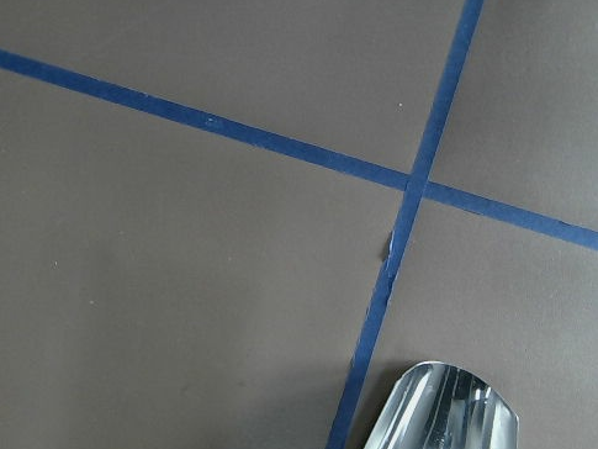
- the point at (421, 360) depth value (cm): 32.8
- the point at (450, 239) z-depth (cm): 32.8
- the point at (90, 249) distance from lens (cm): 32.9
